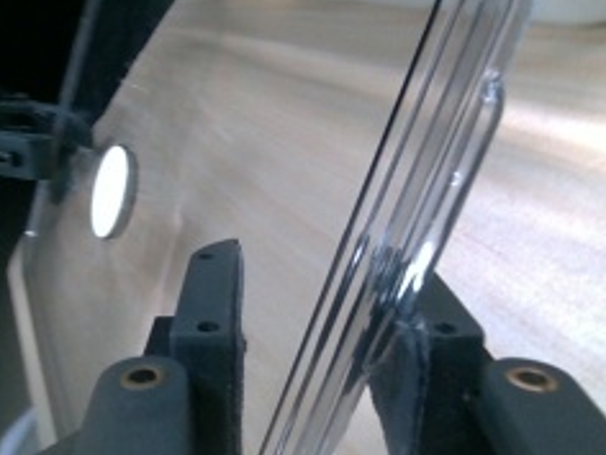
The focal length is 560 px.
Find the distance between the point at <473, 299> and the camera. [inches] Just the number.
5.0
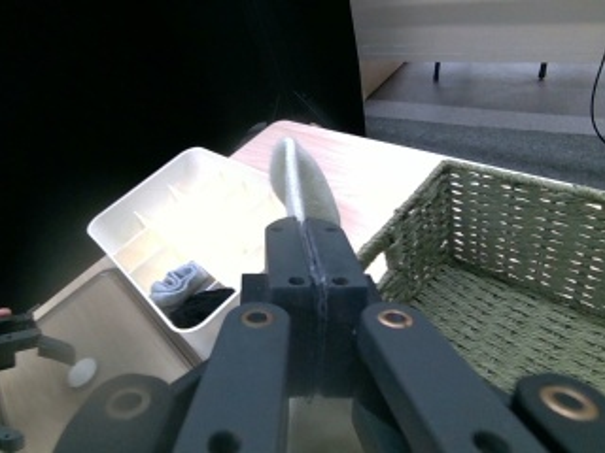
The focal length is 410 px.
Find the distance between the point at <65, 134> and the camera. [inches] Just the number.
45.7
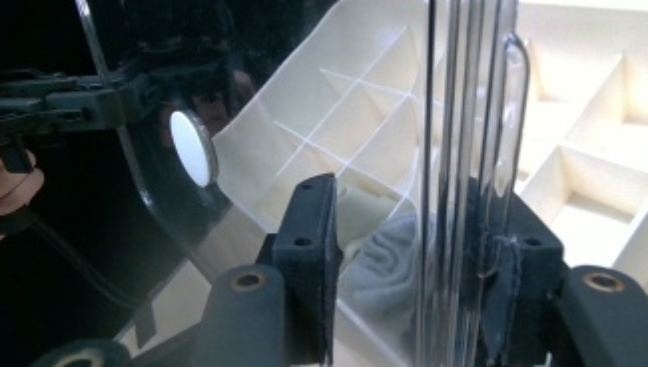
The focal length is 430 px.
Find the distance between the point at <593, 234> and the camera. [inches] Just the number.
8.5
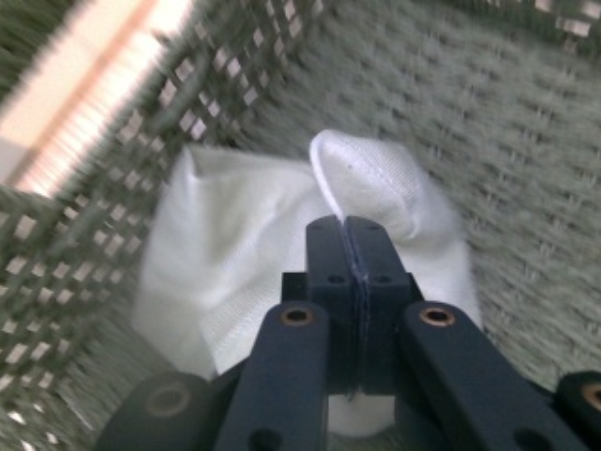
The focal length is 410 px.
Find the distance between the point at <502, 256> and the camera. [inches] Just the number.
6.0
